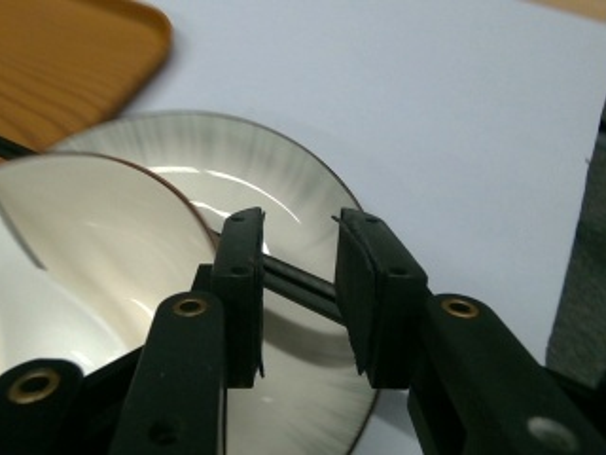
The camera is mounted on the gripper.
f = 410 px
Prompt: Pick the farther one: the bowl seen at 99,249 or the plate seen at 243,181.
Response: the plate

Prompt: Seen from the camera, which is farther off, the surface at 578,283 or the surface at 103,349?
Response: the surface at 578,283

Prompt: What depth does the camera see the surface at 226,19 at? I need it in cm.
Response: 27.1 cm

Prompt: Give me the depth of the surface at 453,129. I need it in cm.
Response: 23.6 cm

